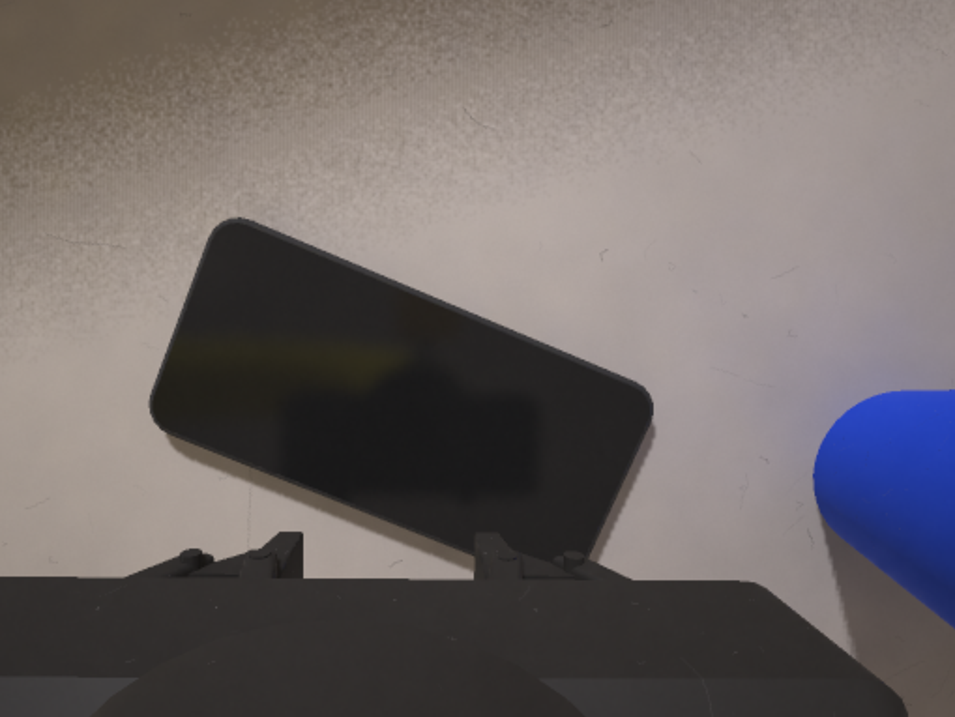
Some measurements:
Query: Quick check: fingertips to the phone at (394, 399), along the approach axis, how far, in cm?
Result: Estimated 4.1 cm.
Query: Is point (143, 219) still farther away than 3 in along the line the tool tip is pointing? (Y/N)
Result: N.
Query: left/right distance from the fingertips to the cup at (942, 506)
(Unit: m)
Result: It's 0.136 m right.
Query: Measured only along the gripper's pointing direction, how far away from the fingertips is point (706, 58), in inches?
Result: That'd be 1.9 in.
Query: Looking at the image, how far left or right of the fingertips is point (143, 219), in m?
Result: Roughly 0.083 m left.
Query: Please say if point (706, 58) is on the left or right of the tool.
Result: It's right for point (706, 58).
